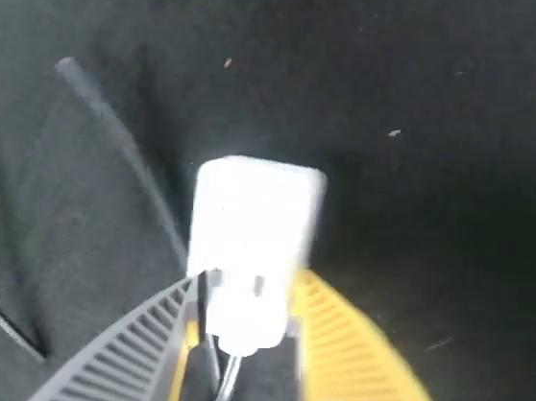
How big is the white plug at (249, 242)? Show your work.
Actual span ≈ 5.4 cm
Edges: (229, 354), (265, 159)
Span in pixels = √((265 - 229)² + (354 - 159)²) = 198 px
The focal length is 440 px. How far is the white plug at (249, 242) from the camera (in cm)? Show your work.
Distance = focal length · actual span / span in pixels = 440 · 5.4 / 198 = 12.0 cm
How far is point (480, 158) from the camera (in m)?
0.114
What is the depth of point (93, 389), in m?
0.087
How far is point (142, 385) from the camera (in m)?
0.088
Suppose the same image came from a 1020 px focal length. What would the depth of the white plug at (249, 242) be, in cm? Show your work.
Distance = focal length · actual span / span in pixels = 1020 · 5.4 / 198 = 27.8 cm
